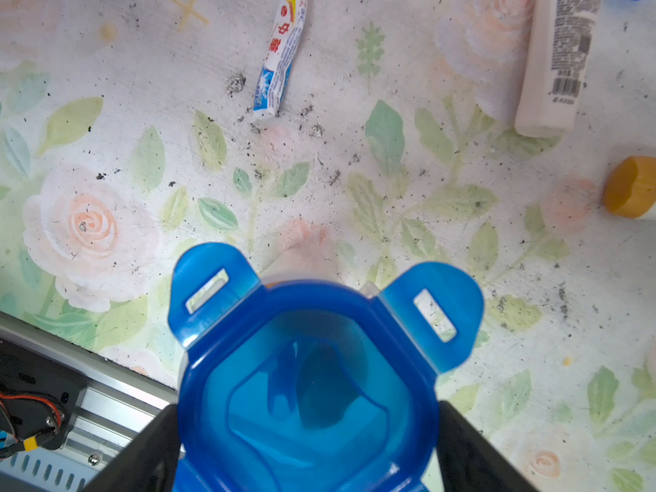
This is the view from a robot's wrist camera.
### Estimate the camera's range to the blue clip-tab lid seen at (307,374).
9 centimeters or so.

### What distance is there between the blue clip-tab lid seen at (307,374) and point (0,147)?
It comes to 30 centimeters.

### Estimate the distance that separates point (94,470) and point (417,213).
Roughly 37 centimeters.

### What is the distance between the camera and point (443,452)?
Estimated at 9 centimeters.

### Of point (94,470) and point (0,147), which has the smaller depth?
The closer one is point (0,147).

